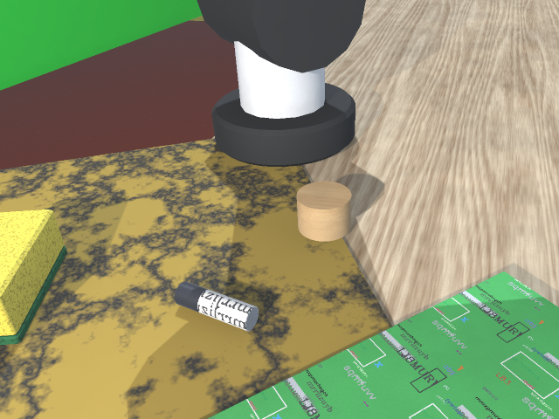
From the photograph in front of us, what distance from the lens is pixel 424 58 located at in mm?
693

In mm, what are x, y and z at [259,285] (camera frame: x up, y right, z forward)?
(-48, -12, 324)

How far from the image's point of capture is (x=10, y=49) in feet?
12.017

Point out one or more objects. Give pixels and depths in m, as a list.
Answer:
- cylinder [324,210]: 0.346 m

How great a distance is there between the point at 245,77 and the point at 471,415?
32.4 cm

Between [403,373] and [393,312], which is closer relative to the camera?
[403,373]

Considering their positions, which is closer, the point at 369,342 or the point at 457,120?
the point at 369,342

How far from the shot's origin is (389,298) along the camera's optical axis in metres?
0.312

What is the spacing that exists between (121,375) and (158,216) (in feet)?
0.496

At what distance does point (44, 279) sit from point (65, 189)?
0.135 m

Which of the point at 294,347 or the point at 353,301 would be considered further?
the point at 353,301

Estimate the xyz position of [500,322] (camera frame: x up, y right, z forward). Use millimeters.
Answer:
(-59, 116, 274)

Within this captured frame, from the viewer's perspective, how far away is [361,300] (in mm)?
308

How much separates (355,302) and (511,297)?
8.6 cm

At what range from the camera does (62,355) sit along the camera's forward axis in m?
0.285

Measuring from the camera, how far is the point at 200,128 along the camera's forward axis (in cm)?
289.4

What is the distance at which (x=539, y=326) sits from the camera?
27.0 cm

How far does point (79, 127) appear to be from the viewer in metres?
3.007
